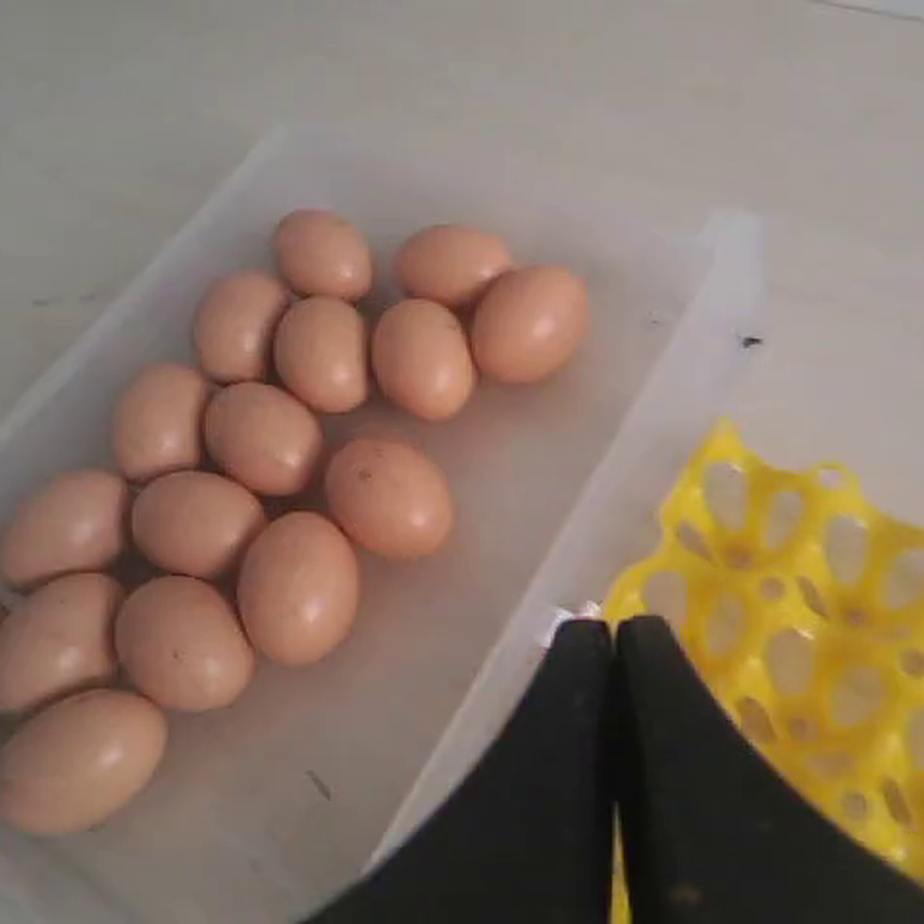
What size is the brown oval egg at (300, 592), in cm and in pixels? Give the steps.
Real size ≈ 4.9 cm
Endpoints: (252, 544), (345, 636)
Size in the image = sqrt((345 - 252)^2 + (636 - 544)^2) = 131 px
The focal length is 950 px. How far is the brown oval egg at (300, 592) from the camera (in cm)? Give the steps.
Distance = focal length * real size / size in the image = 950 * 4.9 / 131 = 35.5 cm
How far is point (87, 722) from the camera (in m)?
0.327
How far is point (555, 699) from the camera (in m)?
0.094
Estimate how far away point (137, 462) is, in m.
0.389
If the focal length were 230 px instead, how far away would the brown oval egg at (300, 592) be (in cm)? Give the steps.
Distance = focal length * real size / size in the image = 230 * 4.9 / 131 = 8.6 cm
